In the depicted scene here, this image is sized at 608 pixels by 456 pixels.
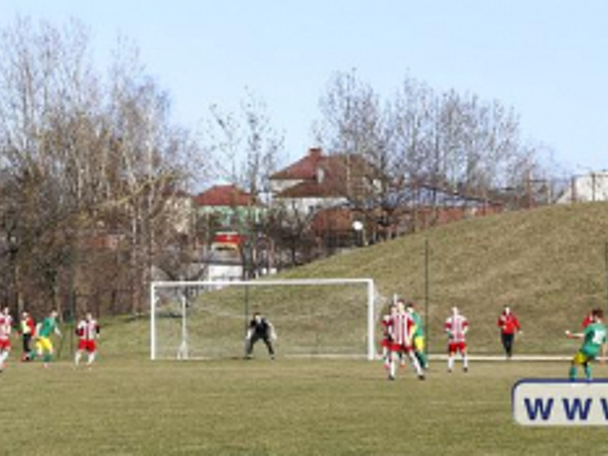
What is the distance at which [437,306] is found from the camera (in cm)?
7761

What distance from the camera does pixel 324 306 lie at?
246 ft

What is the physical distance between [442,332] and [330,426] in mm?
48358

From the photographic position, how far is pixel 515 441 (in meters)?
21.4

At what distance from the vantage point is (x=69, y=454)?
20125 millimetres

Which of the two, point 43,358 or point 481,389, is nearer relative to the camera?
point 481,389

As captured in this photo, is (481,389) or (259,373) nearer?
(481,389)

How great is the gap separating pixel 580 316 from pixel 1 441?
5302 cm

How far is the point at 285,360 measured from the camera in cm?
5950

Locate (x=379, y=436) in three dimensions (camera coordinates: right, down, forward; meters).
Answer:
(0.90, 2.50, 22.55)

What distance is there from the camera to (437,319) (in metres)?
75.2

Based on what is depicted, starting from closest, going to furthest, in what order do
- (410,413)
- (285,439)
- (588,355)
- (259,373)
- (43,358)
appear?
(285,439)
(410,413)
(588,355)
(259,373)
(43,358)

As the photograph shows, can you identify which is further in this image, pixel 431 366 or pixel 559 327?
pixel 559 327

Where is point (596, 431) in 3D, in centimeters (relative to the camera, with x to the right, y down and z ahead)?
(347, 242, 2261)

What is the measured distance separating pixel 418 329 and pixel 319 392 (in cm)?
733

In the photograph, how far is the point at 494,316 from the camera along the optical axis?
75.1m

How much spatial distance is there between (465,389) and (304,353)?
3286 cm

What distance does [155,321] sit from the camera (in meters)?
69.2

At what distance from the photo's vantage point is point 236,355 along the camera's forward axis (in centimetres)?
6661

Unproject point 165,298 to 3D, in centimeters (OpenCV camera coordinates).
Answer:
(-540, 275, 7318)

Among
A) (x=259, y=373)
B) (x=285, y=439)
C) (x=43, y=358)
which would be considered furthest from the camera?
(x=43, y=358)

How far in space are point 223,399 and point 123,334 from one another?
144 feet

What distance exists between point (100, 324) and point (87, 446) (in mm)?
57501
